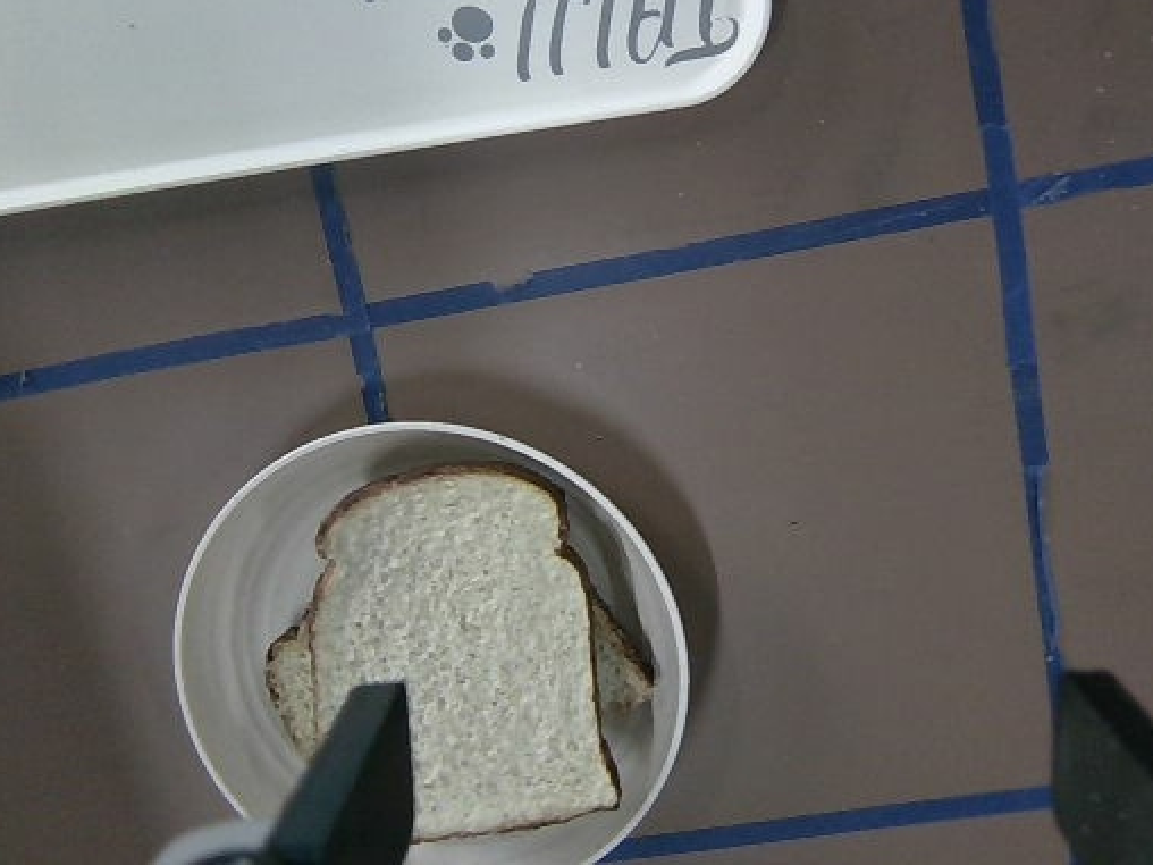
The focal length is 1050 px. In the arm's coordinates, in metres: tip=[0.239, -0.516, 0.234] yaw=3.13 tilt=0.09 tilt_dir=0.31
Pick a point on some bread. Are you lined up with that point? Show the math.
Bread: pixel (448, 591)
Where the gripper would land: (734, 396)
Gap right in the image ≈ -0.104 m
Gap up in the image ≈ -0.065 m
Image right, in the arm's axes = (cos(yaw), sin(yaw)) = (cos(3.13), sin(3.13)) = (-1.000, 0.012)
Image up, in the arm's axes = (-sin(yaw), cos(yaw)) = (-0.012, -1.000)
Move = gap right × image right + gap up × image up = -0.104 × (-1.000, 0.012) + (-0.065) × (-0.012, -1.000) = (0.105, 0.064) m
New position = tip + move = (0.239, -0.516) + (0.105, 0.064) = (0.344, -0.452) m
Length of the move = √(0.105² + 0.064²) = 0.123 m
Lined up (within 0.02 m)? 0.123 ≥ 0.02, so no
